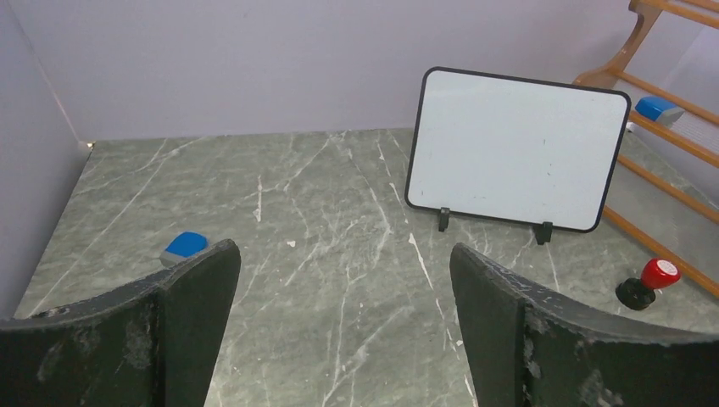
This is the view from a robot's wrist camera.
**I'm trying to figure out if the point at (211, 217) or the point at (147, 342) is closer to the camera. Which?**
The point at (147, 342)

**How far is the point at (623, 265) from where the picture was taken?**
554mm

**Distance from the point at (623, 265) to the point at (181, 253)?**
641mm

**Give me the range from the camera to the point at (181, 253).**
471mm

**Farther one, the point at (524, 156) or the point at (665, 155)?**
The point at (665, 155)

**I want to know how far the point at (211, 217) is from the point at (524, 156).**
474mm

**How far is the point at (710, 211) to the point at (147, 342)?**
856mm

